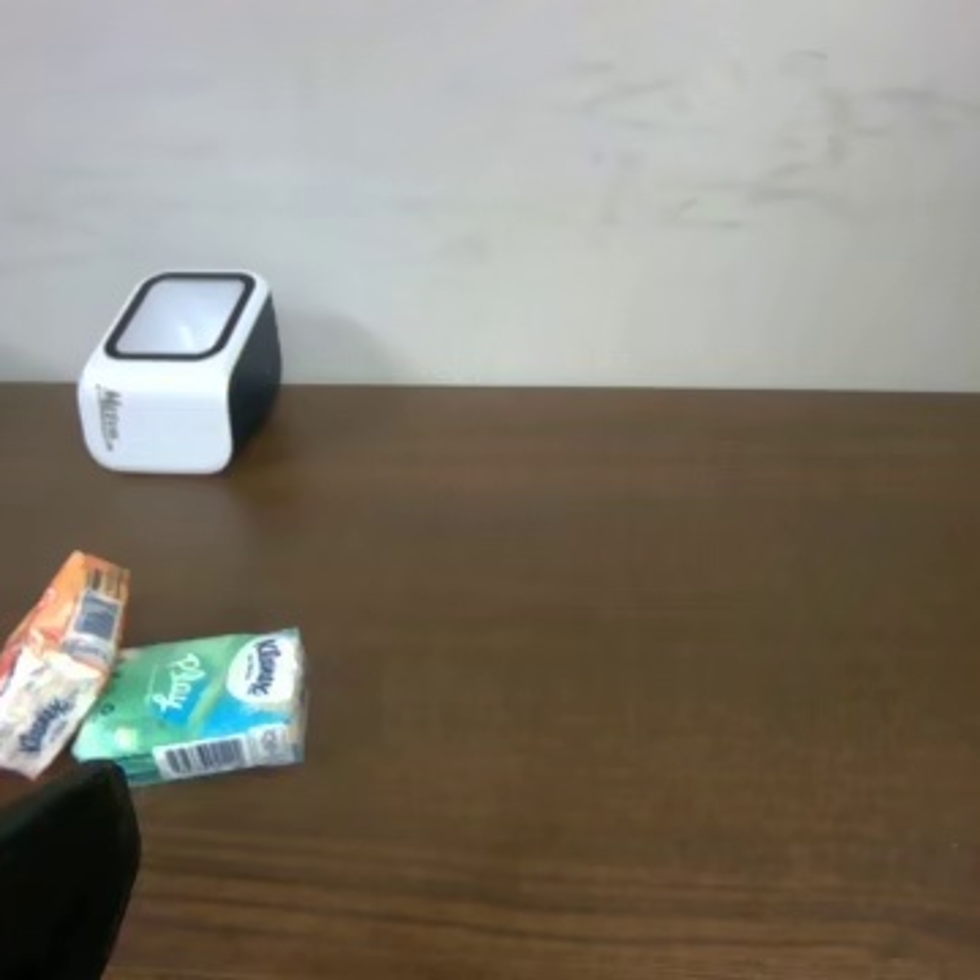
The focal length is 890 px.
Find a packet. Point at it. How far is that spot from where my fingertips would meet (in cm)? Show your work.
Where the fingertips would meet: at (556, 811), depth ≈ 9.5 cm
Packet: at (200, 711), depth ≈ 31.3 cm
Ahead = object depth − fingertip depth = 31.3 − 9.5 = 21.8 cm
Right of the fingertips ≈ -12.7 cm
Down from the fingertips ≈ 4.5 cm
Distance = √(ahead² + right² + down²) = √(21.8² + (-12.7)² + 4.5²) = 25.6 cm
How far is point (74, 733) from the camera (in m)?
0.313
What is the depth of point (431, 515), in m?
0.478
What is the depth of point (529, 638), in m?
0.387
